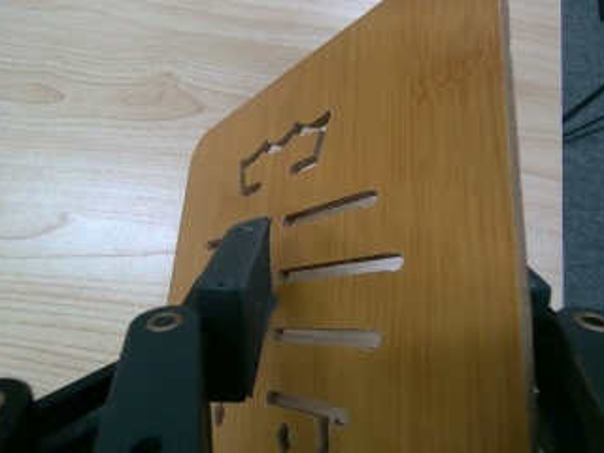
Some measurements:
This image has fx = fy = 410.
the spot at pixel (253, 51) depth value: 8in.
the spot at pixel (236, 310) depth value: 3in.
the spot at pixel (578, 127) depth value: 34in.
